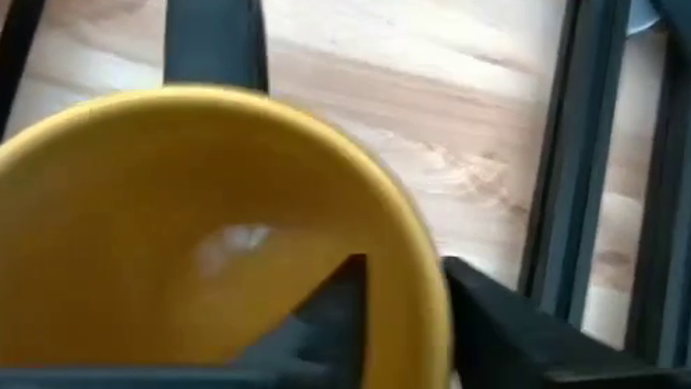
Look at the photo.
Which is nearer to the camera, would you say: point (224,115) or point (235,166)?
Point (224,115), I think.
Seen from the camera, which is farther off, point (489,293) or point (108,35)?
Probably point (108,35).
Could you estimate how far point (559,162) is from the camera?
17.8cm from the camera.
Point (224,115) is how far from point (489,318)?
Around 5.7cm, point to point.
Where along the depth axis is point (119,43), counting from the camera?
That's 18.5cm.
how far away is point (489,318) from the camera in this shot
The depth is 7.1cm.
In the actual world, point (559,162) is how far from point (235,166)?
They're about 13.3cm apart.
